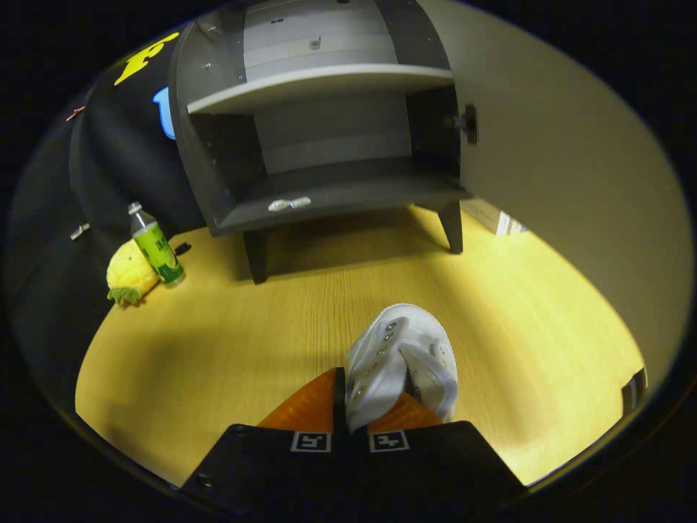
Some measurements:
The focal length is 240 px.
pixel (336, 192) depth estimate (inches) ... 12
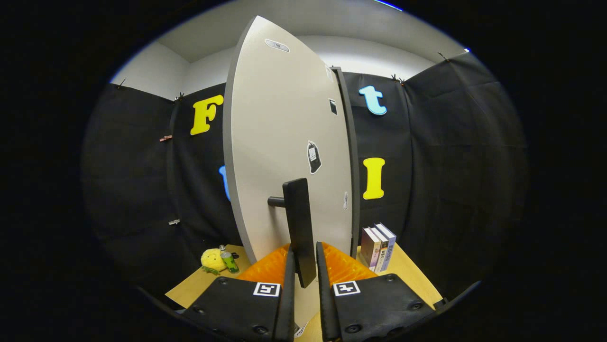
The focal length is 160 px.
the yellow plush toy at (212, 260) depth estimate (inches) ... 21
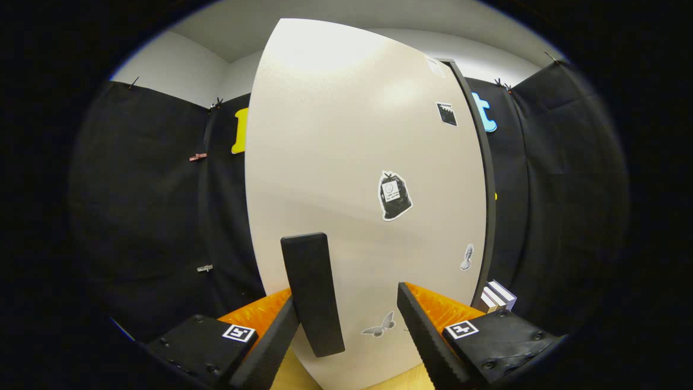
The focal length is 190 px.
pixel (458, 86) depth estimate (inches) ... 10
